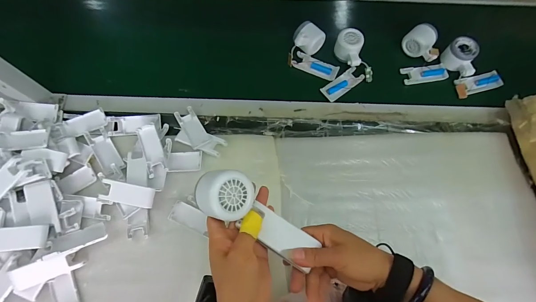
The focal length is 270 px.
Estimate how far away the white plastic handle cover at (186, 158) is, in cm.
54.4
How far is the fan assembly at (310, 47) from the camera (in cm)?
62.1
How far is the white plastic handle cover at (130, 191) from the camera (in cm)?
51.1
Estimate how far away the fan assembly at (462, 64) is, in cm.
61.7
